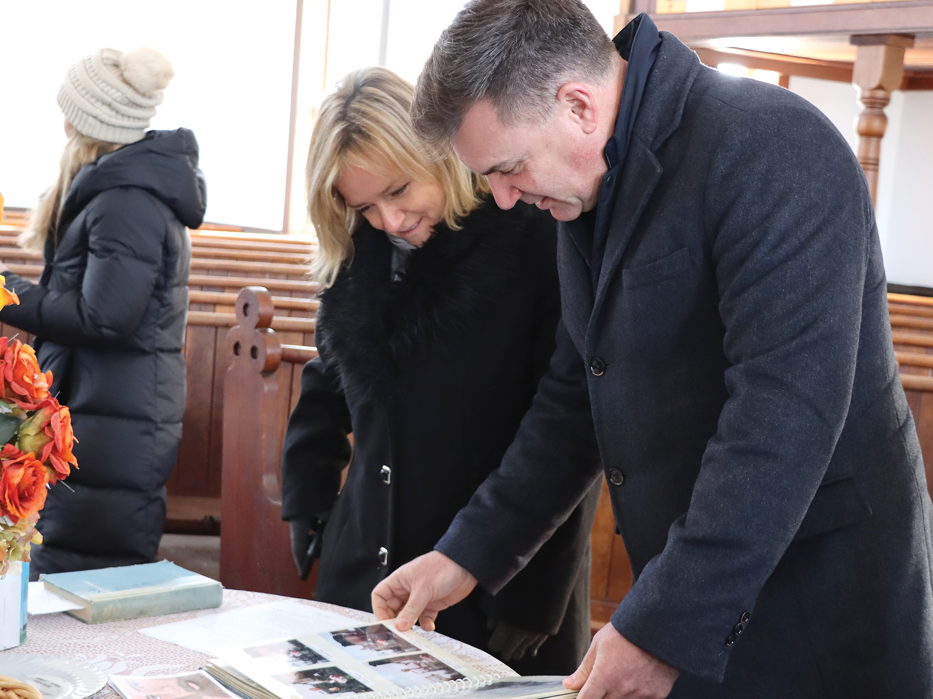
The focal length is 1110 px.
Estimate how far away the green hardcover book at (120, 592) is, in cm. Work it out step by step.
Opposite edges: (64, 598), (218, 581)
Real span ≈ 21.4 cm
Span in the image = sqrt((218 - 64)^2 + (598 - 581)^2) = 155 px
Distance = focal length * real span / span in the image = 1110 * 21.4 / 155 = 153.3 cm
